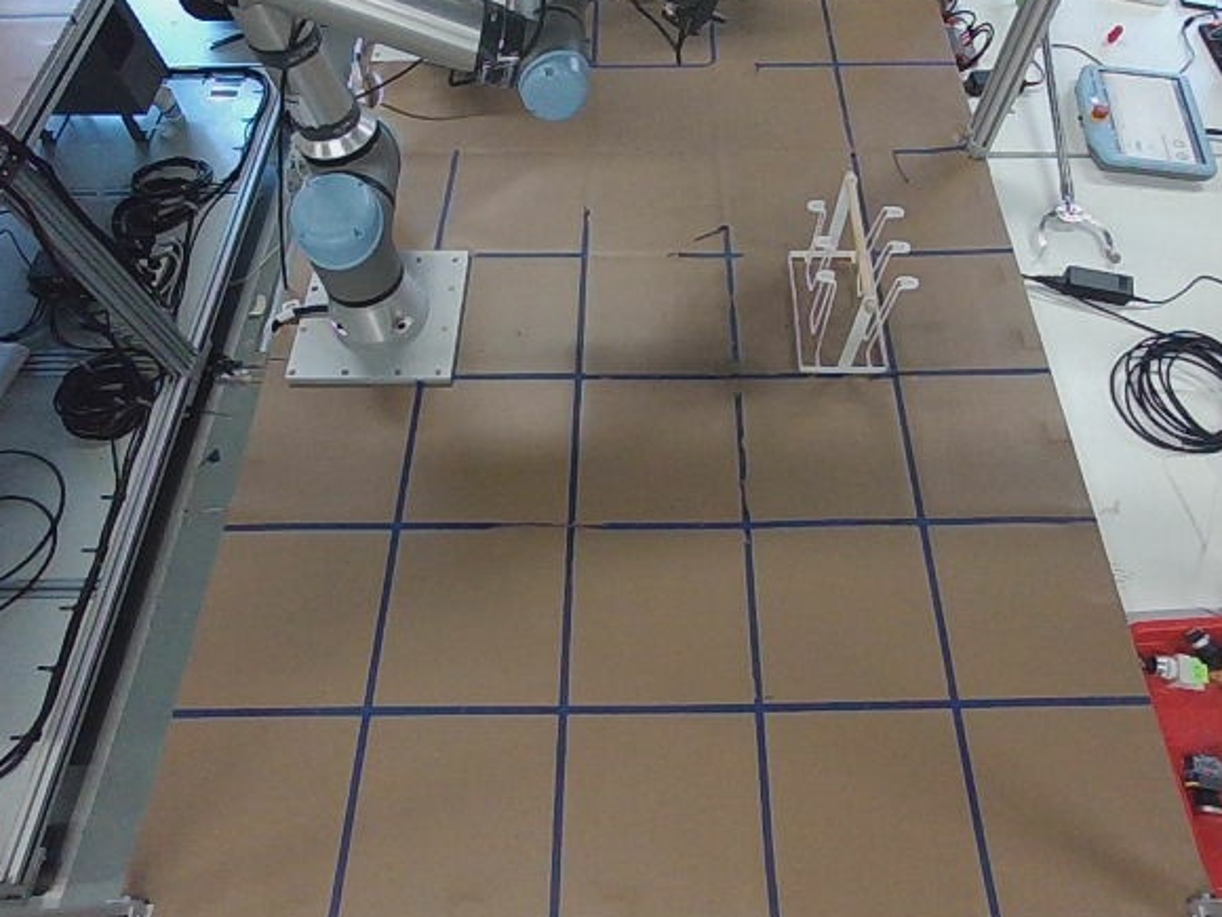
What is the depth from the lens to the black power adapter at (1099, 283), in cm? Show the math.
True size ≈ 11.7 cm
Edges: (1064, 276), (1134, 290)
Size in pixels = sqrt((1134 - 1064)^2 + (290 - 276)^2) = 71 px
Focal length ≈ 780 px
Depth = focal length * true size / size in pixels = 780 * 11.7 / 71 = 128.5 cm
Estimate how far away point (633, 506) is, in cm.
107.4
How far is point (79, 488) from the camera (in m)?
1.817
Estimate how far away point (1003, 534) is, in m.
1.046
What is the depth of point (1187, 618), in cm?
103.9
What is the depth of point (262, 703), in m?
0.952
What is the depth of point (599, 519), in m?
1.065
